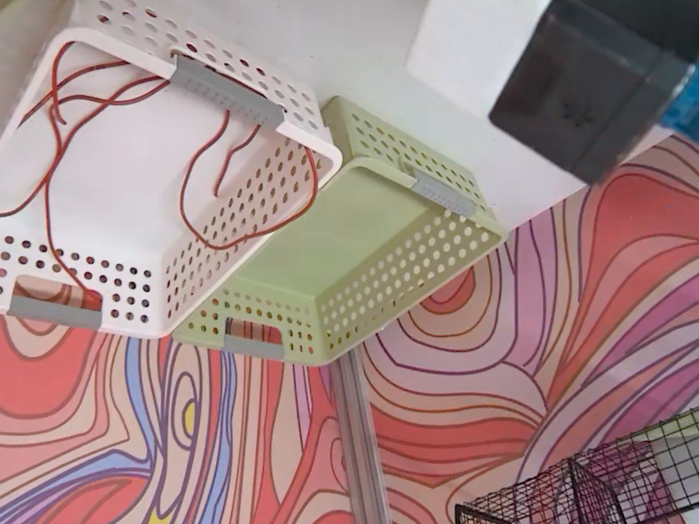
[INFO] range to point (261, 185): 501 mm
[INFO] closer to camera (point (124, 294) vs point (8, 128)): point (8, 128)
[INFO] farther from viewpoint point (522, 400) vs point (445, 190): point (522, 400)
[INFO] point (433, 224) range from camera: 629 mm
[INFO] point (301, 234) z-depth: 634 mm
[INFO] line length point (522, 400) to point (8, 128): 614 mm
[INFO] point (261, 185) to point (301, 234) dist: 140 mm
